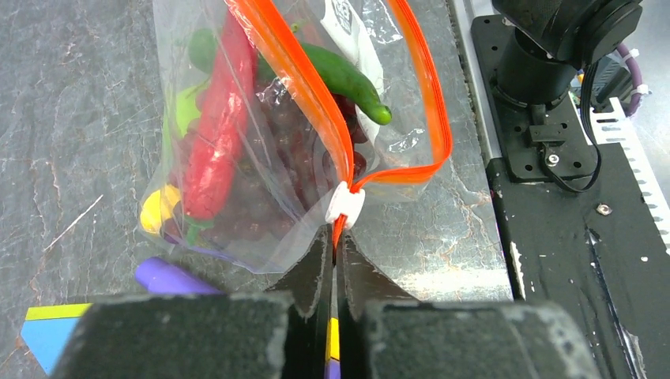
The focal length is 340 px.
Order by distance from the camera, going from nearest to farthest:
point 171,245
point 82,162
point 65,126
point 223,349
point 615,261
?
1. point 223,349
2. point 615,261
3. point 171,245
4. point 82,162
5. point 65,126

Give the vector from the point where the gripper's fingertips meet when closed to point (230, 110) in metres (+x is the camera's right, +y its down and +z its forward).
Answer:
(-0.066, -0.068, 0.060)

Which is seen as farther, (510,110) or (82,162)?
(82,162)

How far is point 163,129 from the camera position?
34.9cm

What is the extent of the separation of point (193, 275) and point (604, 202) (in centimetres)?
33.9

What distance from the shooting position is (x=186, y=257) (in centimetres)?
29.9

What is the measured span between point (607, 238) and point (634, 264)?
24 mm

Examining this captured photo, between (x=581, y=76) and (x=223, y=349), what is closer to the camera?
(x=223, y=349)

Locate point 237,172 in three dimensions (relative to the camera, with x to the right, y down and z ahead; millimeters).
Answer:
(-67, -12, 221)

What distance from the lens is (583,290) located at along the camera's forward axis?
25.3cm

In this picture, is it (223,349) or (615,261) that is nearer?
(223,349)

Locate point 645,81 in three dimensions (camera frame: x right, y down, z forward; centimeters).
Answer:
(29.1, -10.4, 32.3)

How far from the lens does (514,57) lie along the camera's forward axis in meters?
0.286

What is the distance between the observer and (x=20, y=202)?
342mm

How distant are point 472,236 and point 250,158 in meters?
0.187

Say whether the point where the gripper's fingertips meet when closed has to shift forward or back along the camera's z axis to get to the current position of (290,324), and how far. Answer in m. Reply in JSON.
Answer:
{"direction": "back", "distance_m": 0.114}

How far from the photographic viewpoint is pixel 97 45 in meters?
0.430

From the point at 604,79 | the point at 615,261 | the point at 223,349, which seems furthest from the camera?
the point at 604,79

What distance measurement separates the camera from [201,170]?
8.23 inches

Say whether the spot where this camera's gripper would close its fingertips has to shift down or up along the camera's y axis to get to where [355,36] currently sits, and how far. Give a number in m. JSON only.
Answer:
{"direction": "up", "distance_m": 0.106}

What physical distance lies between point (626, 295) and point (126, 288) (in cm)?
39.7

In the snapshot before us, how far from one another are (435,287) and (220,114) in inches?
7.90

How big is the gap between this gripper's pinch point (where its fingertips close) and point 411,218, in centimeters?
15.6

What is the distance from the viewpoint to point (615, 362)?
0.232 m

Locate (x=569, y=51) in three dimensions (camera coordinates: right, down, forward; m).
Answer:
(0.159, -0.096, 0.235)

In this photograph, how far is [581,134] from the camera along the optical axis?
298mm

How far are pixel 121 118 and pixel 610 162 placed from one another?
19.06 inches
